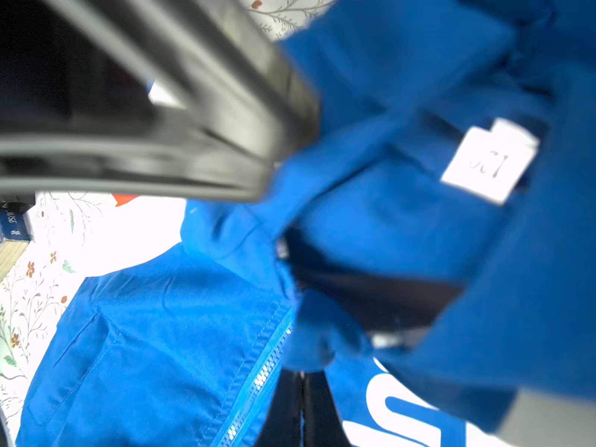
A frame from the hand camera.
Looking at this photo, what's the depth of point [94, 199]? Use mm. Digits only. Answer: 289
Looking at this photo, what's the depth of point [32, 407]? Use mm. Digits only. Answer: 223
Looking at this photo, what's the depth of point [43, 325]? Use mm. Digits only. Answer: 290
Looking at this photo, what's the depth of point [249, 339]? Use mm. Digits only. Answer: 175
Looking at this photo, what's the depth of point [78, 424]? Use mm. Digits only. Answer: 212
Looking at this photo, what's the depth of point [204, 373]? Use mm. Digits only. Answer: 181
